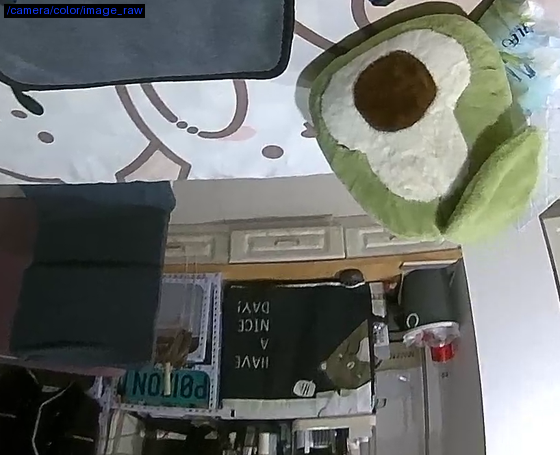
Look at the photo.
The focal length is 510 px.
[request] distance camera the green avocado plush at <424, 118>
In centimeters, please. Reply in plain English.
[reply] Around 38.8cm.
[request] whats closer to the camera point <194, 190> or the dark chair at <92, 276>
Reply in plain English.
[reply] The dark chair at <92, 276> is closest.
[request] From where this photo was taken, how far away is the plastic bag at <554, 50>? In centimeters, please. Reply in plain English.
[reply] The camera is 35.2cm from the plastic bag at <554, 50>.
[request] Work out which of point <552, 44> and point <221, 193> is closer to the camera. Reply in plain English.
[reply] Point <552, 44> is the nearer one.
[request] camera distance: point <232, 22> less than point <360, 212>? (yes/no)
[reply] yes
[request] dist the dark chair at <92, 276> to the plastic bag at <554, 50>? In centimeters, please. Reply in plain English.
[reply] I'd say 113.3cm.
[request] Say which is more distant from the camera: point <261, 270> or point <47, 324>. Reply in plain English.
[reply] Point <261, 270>, I'd say.
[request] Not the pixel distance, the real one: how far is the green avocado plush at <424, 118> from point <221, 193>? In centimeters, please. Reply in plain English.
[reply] My estimate is 171.2cm.
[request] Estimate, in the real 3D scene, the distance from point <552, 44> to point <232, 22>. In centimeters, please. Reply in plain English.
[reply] My estimate is 26.6cm.
